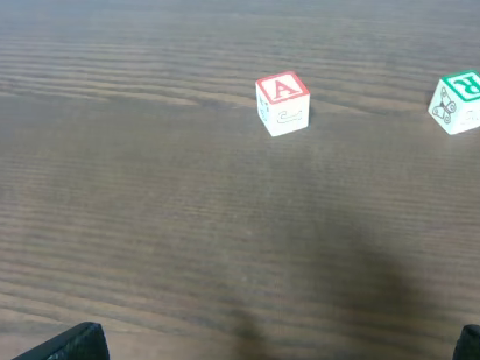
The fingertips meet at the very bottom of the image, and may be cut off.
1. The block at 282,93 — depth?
Somewhere near 10.2 in.
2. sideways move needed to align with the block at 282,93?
0.2 in to the right, approximately.
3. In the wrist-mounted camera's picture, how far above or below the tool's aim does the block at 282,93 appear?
Estimate: 1.2 in up.
